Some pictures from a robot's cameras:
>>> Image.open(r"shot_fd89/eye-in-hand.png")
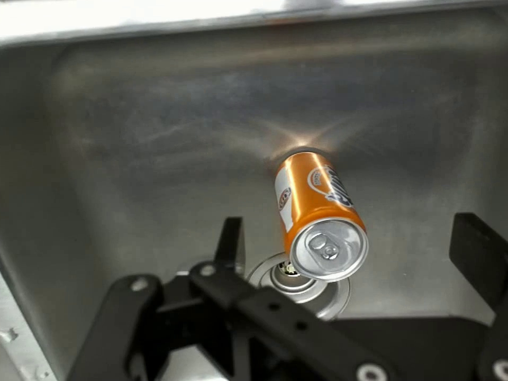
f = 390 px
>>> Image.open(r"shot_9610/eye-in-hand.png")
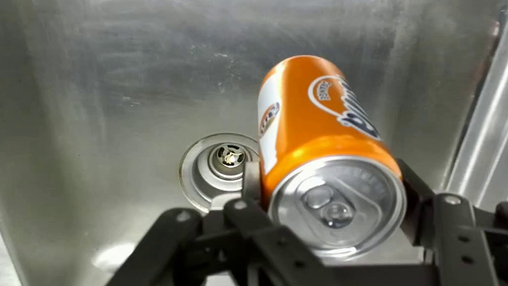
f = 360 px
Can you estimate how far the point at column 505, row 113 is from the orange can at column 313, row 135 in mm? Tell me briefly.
Looks like 190 mm.
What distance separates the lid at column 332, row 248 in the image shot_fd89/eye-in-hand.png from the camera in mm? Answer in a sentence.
Its depth is about 259 mm.
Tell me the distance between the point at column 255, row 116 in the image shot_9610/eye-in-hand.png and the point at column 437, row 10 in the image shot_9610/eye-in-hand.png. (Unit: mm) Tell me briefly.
Close to 195 mm.
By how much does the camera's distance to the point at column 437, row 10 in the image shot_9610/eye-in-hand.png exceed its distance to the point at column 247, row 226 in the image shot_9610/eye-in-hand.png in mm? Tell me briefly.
Around 180 mm, I think.
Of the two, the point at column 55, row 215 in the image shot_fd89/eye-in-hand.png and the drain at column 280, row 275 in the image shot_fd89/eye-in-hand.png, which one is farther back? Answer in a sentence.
My answer is the drain at column 280, row 275 in the image shot_fd89/eye-in-hand.png.
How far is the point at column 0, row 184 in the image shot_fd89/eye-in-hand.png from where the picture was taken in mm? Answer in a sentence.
That's 227 mm.
